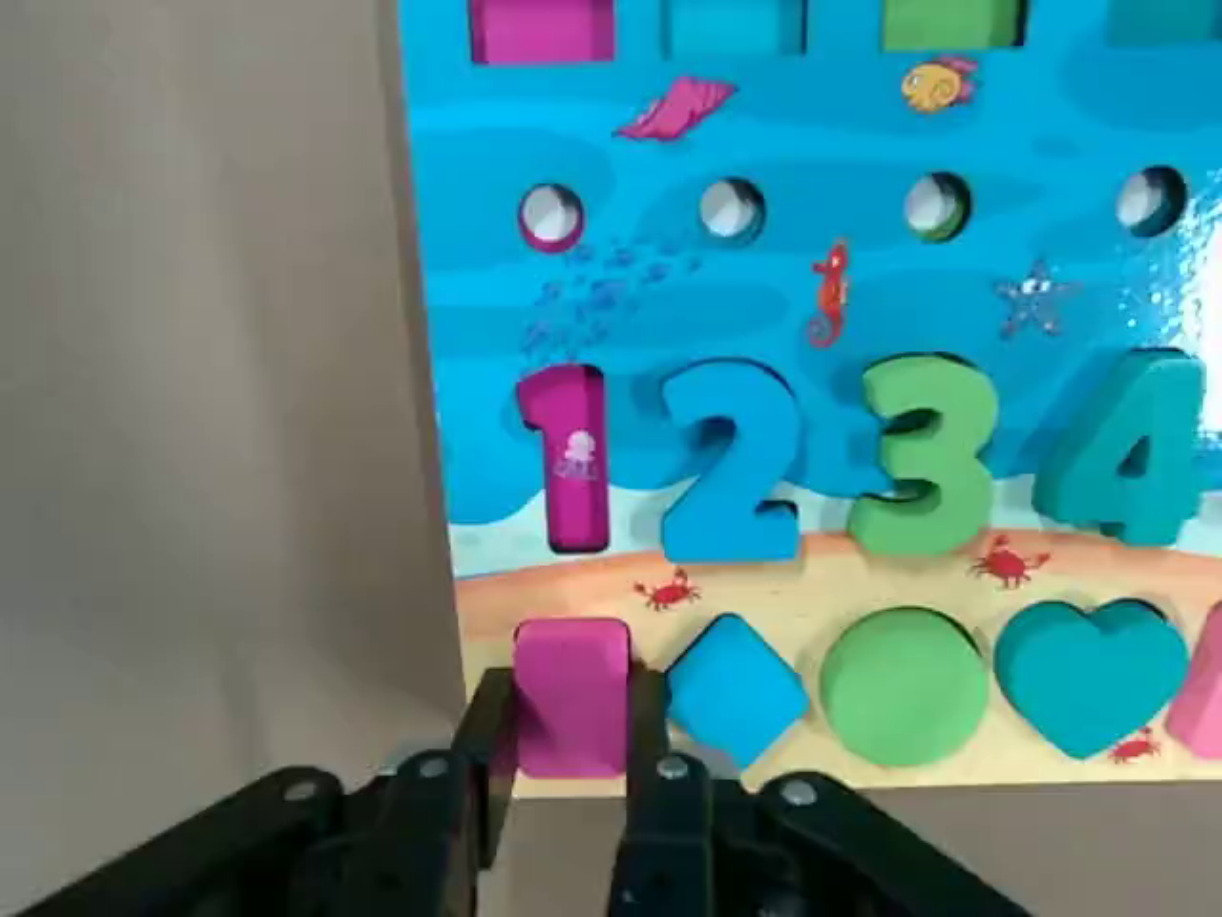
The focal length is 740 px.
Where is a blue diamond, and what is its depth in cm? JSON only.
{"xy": [739, 684], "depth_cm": 16.3}
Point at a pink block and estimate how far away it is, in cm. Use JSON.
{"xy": [569, 696], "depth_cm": 14.5}
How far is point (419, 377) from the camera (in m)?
0.154
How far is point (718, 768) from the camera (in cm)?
15.0
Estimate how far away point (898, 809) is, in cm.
17.9
